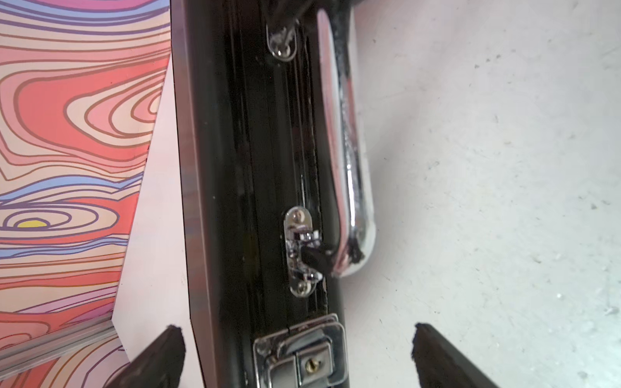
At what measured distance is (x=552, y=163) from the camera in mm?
159

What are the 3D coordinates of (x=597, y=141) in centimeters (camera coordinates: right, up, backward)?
(15.3, 2.6, -15.0)

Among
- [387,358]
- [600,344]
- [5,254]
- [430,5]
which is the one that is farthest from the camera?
[5,254]

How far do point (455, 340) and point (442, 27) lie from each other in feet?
0.667

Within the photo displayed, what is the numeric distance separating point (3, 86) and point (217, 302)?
1.391 ft

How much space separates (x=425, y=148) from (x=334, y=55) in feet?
0.460

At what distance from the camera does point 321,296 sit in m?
0.109

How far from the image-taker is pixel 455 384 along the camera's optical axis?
0.071 meters

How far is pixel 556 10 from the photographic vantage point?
0.156 m

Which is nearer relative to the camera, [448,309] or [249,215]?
[249,215]

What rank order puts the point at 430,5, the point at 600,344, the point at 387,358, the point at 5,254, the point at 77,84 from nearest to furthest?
1. the point at 600,344
2. the point at 430,5
3. the point at 387,358
4. the point at 77,84
5. the point at 5,254

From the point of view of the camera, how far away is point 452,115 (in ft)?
0.605

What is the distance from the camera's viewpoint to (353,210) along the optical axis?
7.7 cm

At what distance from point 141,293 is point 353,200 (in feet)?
1.705

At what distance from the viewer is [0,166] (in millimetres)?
323

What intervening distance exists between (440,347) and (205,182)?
0.309ft

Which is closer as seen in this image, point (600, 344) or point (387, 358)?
point (600, 344)

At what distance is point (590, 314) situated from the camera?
0.505 feet

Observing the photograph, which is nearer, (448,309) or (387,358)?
(448,309)

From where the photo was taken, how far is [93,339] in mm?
541

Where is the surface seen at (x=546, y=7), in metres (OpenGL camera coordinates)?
(0.134, 0.100, -0.158)

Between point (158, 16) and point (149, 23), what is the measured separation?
1.6 centimetres

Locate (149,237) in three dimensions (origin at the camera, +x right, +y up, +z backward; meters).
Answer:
(-0.277, -0.070, -0.426)
